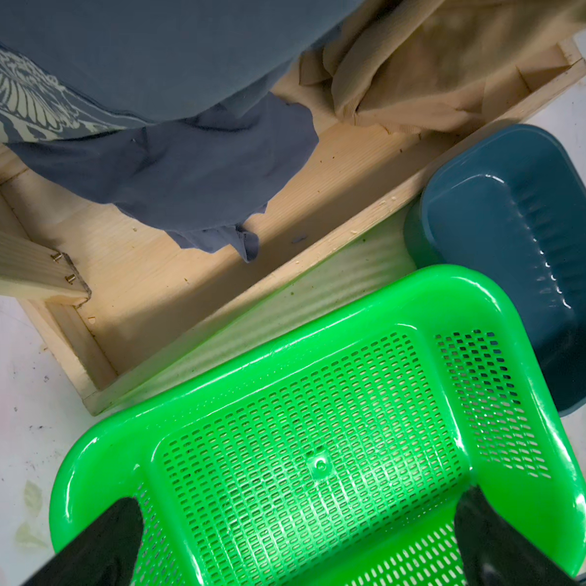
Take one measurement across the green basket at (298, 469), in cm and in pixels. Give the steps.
Real size ≈ 36.6 cm
Opposite edges: (67, 455), (558, 416)
Apparent size = sqrt((558 - 67)^2 + (455 - 416)^2) = 493 px
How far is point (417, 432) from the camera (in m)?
0.34
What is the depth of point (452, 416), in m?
0.34
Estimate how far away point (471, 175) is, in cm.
34.7
